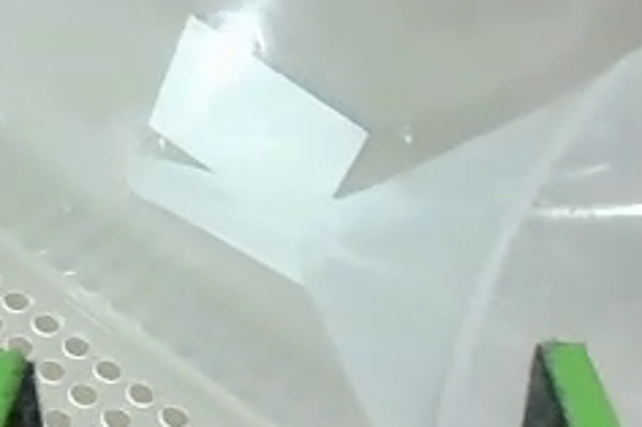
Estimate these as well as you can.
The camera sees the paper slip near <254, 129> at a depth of 23.3 cm.
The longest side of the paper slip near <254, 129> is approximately 5.1 cm.
